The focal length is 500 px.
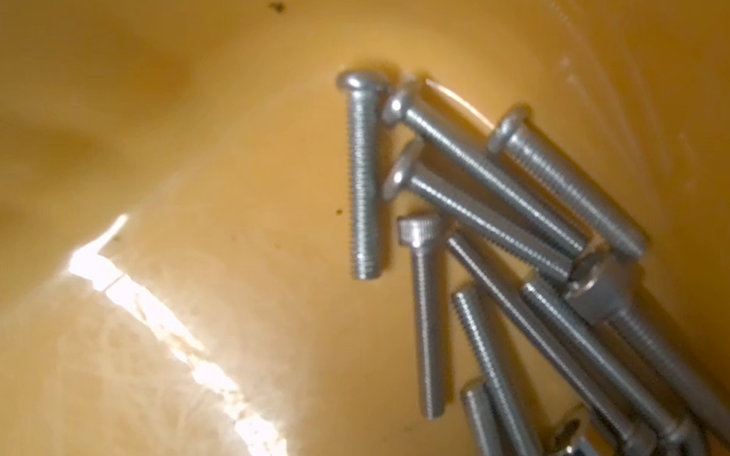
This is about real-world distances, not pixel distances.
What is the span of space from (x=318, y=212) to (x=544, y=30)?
0.050m

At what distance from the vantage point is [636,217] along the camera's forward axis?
83mm

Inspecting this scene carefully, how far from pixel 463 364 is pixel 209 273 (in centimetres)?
4.7

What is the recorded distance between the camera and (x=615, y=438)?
0.087m

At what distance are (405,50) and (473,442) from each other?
6.7 cm

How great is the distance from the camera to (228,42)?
0.087 metres

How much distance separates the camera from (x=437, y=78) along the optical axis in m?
0.088

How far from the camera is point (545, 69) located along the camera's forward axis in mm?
85

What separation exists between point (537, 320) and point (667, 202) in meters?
0.032

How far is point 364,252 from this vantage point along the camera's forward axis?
9.0 centimetres

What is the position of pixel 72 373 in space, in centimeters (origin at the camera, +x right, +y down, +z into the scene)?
(-4.7, 2.3, 10.2)

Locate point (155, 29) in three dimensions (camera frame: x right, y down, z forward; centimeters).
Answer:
(-2.7, -2.6, 8.1)

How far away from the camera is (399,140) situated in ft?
0.297

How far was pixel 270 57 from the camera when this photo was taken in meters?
0.090

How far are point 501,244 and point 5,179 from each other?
0.073 m

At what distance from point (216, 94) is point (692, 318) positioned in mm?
91

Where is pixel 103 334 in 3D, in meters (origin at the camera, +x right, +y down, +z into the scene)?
(-0.042, 0.017, 0.101)

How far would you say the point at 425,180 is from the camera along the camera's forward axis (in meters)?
0.087
